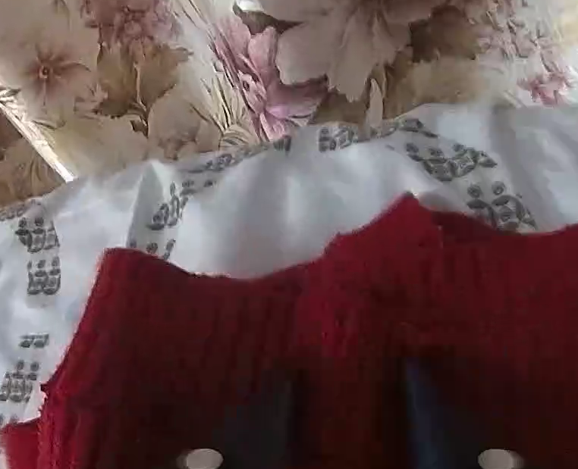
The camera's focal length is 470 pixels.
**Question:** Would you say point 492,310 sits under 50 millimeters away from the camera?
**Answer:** No.

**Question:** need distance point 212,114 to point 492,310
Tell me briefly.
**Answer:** From point 212,114 to point 492,310 it is 384 millimeters.

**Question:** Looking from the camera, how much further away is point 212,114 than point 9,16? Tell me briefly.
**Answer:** The distance from the camera to point 212,114 exceeds that to point 9,16 by 173 millimeters.

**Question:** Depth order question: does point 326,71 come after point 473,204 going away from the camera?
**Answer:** Yes.

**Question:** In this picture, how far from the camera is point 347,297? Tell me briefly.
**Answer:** Along the camera's viewing axis, point 347,297 is 129 millimeters out.

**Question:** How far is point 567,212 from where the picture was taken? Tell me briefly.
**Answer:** In camera coordinates, point 567,212 has a depth of 143 millimeters.

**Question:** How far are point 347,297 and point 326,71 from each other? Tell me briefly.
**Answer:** A string stretched from point 347,297 to point 326,71 would measure 185 millimeters.

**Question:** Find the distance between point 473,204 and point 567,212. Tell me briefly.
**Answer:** The distance from point 473,204 to point 567,212 is 35 millimeters.

